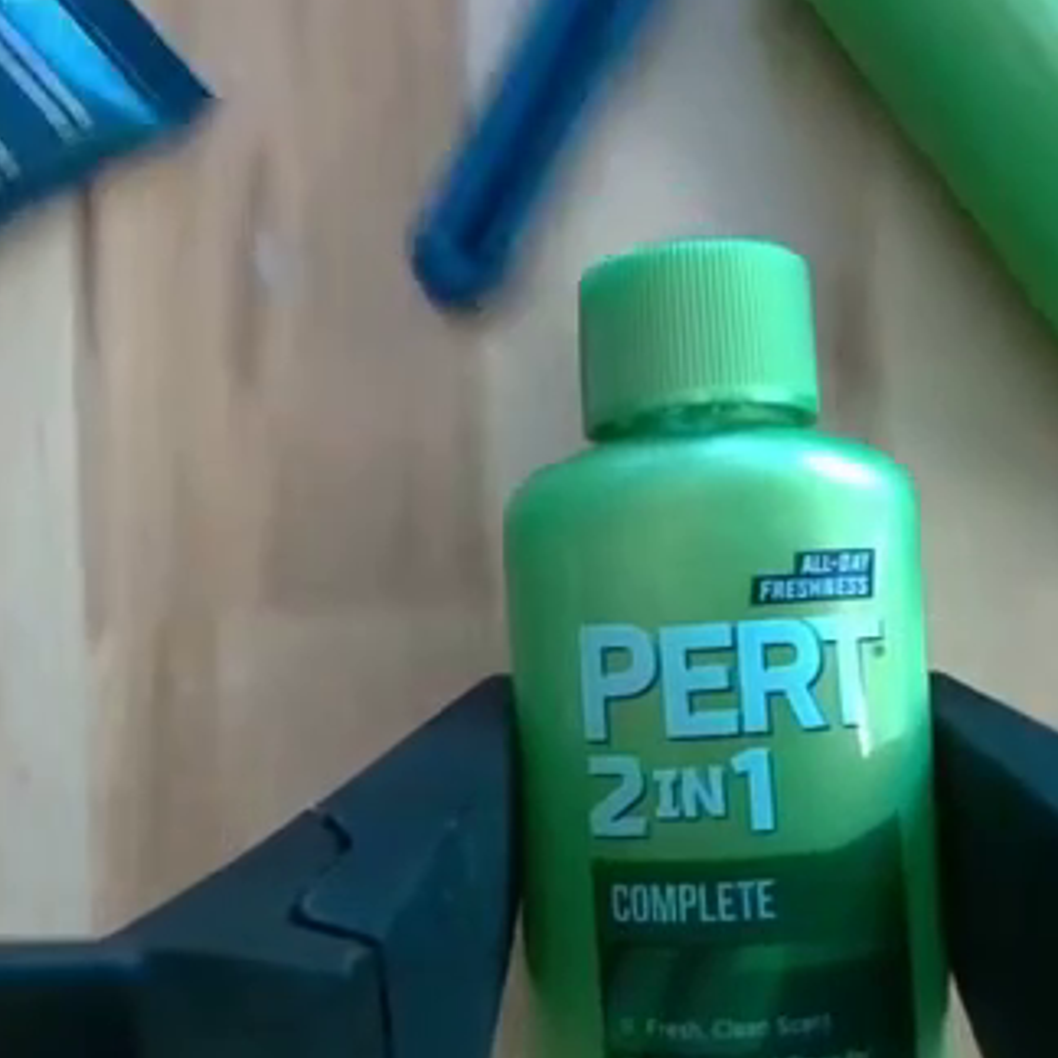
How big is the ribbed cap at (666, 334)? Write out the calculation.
Real size ≈ 2.0 cm
Edge pixels: (584, 342), (811, 321)
Size in the image = √((811 - 584)² + (342 - 321)²) = 228 px
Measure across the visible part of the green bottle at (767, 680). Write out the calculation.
Real size ≈ 3.4 cm
Edge pixels: (516, 693), (924, 673)
Size in the image = √((924 - 516)² + (693 - 673)²) = 408 px
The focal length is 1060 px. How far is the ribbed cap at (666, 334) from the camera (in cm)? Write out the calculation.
Depth = focal length × real size / size in the image = 1060 × 2.0 / 228 = 9.3 cm
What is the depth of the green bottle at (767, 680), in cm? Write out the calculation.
Depth = focal length × real size / size in the image = 1060 × 3.4 / 408 = 8.8 cm
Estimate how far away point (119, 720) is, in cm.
10.9
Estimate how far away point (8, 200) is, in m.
0.106
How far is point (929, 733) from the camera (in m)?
0.091
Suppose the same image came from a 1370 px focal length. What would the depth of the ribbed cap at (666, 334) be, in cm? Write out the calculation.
Depth = focal length × real size / size in the image = 1370 × 2.0 / 228 = 12.0 cm
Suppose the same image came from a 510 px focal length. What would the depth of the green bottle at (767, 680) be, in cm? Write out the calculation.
Depth = focal length × real size / size in the image = 510 × 3.4 / 408 = 4.2 cm
